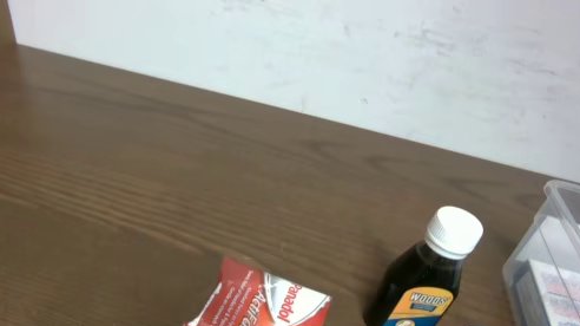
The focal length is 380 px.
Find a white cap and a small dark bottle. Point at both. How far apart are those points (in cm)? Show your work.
White cap: pixel (454, 229), depth ≈ 23.3 cm
Small dark bottle: pixel (417, 294), depth ≈ 26.2 cm
Offset across the image ≈ 4.7 cm
Depth offset = 26.2 - 23.3 = 2.9 cm
Straight-line distance = √(offset across the image² + depth offset²) = √(4.7² + 2.9²) = 5.5 cm
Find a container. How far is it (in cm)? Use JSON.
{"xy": [572, 269], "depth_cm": 29.0}
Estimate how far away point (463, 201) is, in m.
0.476
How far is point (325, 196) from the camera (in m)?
0.438
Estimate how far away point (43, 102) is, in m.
0.507
